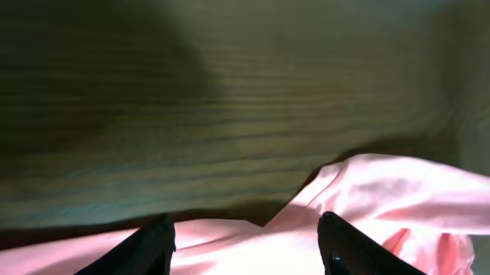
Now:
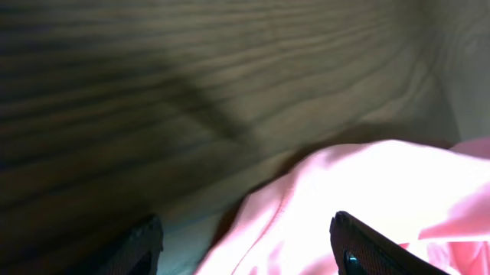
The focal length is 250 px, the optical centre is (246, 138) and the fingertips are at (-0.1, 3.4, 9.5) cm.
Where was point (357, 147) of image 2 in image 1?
[387, 157]
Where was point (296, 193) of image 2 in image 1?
[346, 174]
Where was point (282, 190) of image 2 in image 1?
[340, 169]
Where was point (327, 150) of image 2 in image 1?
[366, 154]
